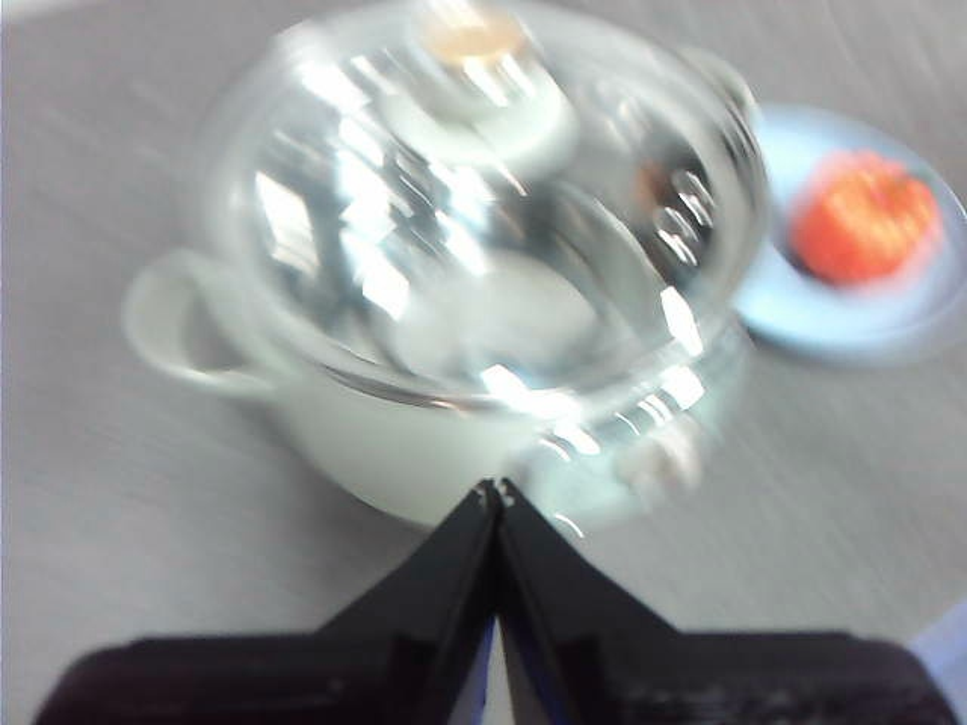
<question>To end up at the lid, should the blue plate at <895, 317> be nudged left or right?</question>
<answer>left</answer>
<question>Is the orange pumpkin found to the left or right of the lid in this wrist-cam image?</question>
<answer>right</answer>
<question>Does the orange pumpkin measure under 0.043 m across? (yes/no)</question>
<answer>No</answer>
